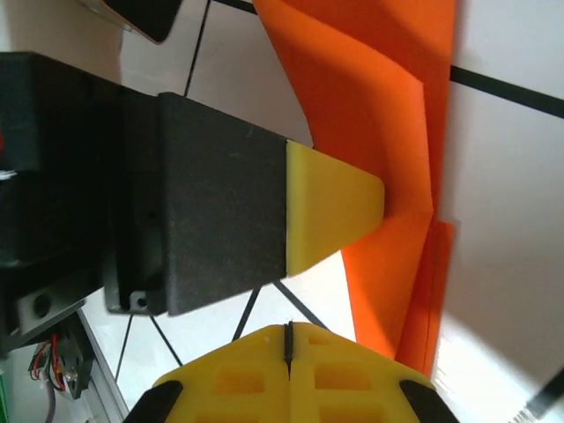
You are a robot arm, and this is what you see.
### Which side would I find the bright orange-red paper located at column 367, row 62 on relative to my fingers, left or right?
right

### how far ahead along the gripper direction is the bright orange-red paper located at column 367, row 62
[millimeters] Number only.
60

### From the camera's perspective on the wrist, up or down to point at the bright orange-red paper located at column 367, row 62?
up

